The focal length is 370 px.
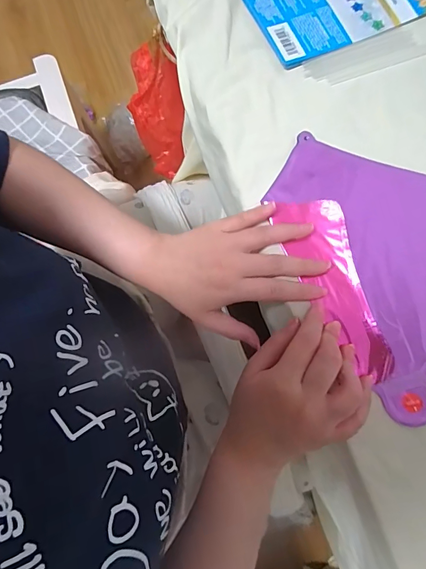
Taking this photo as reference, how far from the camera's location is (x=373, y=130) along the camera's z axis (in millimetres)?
368

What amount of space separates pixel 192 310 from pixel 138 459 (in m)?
0.14

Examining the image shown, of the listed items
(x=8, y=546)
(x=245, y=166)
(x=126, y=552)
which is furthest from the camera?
(x=245, y=166)

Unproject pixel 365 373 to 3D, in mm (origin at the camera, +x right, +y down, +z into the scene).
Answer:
(132, 74, 329)

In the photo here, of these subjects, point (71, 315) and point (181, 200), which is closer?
point (71, 315)

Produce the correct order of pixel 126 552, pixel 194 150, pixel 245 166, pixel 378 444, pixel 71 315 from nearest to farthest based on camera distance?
pixel 126 552 < pixel 71 315 < pixel 378 444 < pixel 245 166 < pixel 194 150

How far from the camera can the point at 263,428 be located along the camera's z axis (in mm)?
323

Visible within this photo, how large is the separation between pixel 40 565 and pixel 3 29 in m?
1.85

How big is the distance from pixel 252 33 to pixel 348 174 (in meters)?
0.20

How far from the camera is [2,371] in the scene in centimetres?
20.8

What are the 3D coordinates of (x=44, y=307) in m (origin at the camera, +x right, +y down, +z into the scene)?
(-0.118, 0.014, 0.263)

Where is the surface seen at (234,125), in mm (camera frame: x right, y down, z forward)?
(22, -168, 375)

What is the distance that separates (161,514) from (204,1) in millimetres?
503

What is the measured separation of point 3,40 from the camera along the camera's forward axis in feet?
4.70

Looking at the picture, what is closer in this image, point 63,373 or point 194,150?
point 63,373

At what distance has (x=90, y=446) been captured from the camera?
0.804 ft

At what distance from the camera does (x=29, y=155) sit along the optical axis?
370mm

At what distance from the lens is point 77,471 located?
9.23 inches

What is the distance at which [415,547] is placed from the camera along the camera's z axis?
0.32m

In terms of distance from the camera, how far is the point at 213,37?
39.6cm

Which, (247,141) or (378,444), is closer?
(378,444)

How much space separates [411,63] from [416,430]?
371 mm

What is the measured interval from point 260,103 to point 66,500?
0.37 metres
